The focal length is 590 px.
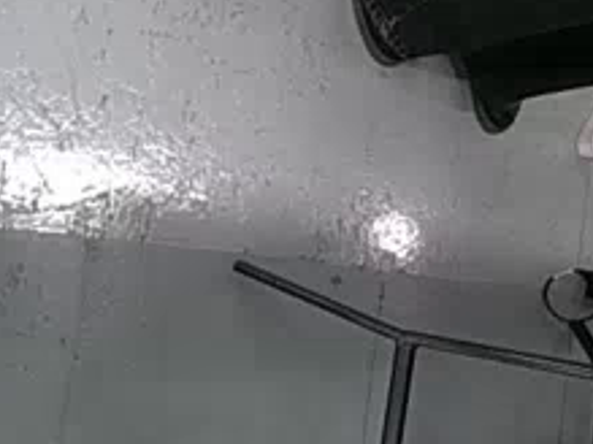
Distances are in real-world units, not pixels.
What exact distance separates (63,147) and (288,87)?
0.923ft

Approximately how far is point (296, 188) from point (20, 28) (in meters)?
0.356

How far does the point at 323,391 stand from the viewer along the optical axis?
0.797 metres

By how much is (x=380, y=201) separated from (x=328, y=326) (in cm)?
19.1

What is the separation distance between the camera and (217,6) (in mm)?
729

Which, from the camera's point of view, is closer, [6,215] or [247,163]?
[6,215]

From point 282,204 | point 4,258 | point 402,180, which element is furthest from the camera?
point 402,180

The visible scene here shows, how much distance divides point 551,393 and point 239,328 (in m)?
0.603

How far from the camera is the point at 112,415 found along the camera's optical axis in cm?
68.2

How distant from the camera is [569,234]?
101.1 centimetres

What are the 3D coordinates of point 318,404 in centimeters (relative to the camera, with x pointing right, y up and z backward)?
(3.1, -24.9, -79.5)

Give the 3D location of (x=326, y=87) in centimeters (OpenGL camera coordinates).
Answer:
(4.2, 18.2, -79.6)

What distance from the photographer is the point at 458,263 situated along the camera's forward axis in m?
0.899

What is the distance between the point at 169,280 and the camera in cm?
70.9

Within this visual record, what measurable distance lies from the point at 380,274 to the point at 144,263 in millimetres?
327

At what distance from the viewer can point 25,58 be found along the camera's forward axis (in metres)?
0.645

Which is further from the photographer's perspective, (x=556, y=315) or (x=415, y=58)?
(x=556, y=315)

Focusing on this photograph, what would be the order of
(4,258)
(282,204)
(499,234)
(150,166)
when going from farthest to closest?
(499,234)
(282,204)
(150,166)
(4,258)

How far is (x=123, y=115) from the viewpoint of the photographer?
686 millimetres

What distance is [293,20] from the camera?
0.773 m

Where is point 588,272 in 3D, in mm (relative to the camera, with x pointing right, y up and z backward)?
(527, -90, -1008)

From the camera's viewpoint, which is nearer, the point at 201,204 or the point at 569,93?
the point at 201,204

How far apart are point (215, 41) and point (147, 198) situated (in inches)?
8.24
